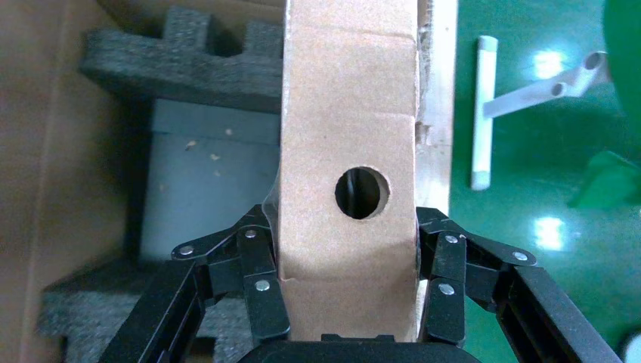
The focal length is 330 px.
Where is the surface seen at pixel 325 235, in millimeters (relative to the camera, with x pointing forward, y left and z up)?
(116, -1, -18)

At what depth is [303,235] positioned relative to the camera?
0.12m

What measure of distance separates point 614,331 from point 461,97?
3.922 feet

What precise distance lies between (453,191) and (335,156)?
1194mm

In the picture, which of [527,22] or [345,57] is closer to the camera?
[345,57]

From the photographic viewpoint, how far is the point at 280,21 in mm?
361

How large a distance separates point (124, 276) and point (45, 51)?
227mm

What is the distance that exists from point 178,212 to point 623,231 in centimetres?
172.0

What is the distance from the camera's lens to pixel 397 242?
0.393 ft

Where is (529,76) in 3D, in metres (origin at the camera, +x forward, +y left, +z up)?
(1.215, -0.769, 0.406)

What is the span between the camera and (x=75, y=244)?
325mm

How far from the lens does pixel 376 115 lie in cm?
12.0

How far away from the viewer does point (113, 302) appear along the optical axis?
0.30 m

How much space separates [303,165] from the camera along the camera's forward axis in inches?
4.57

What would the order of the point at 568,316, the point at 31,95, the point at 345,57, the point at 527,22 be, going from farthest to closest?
the point at 527,22, the point at 31,95, the point at 345,57, the point at 568,316

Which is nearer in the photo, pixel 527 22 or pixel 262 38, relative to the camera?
pixel 262 38

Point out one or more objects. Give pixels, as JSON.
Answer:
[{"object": "box", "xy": [348, 188]}]

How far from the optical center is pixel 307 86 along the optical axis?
117mm
